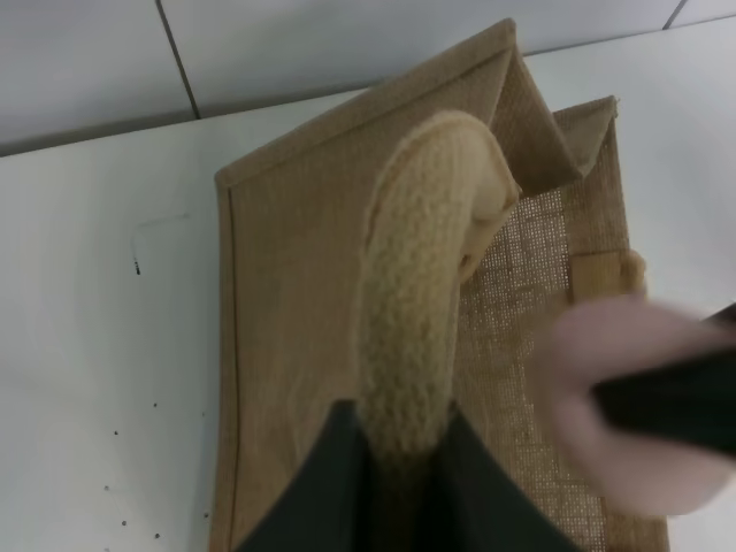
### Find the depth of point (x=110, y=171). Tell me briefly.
Looks like 54.8 cm.

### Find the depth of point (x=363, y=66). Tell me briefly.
Looks like 57.9 cm.

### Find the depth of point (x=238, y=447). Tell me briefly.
Looks like 48.3 cm.

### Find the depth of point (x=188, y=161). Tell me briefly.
Looks like 55.4 cm.

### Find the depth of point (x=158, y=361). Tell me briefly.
Looks like 51.1 cm.

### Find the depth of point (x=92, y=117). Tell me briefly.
Looks like 56.9 cm.

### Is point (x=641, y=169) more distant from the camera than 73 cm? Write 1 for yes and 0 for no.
0

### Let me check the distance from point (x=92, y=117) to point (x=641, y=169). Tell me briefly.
About 44.3 cm.

